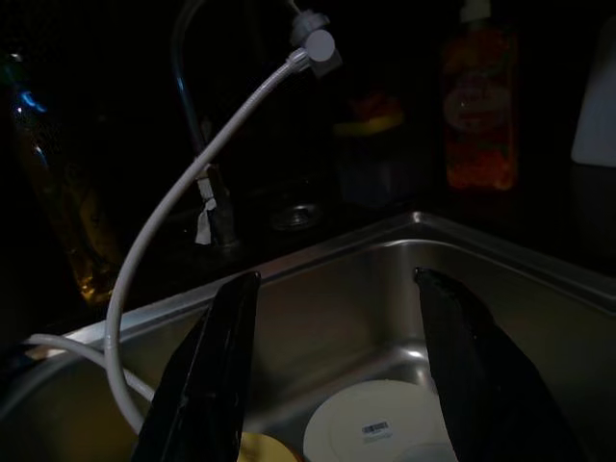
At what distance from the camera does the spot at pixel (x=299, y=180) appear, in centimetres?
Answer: I'd say 60.0 centimetres.
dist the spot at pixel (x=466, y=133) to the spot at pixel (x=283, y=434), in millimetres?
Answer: Around 447 millimetres.
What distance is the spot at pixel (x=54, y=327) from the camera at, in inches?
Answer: Close to 16.8 inches.
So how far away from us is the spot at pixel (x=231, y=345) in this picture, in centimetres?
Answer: It's roughly 7.6 centimetres from the lens.
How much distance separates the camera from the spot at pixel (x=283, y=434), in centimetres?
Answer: Somewhere near 48.0 centimetres.
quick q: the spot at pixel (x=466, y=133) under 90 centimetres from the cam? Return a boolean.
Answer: True
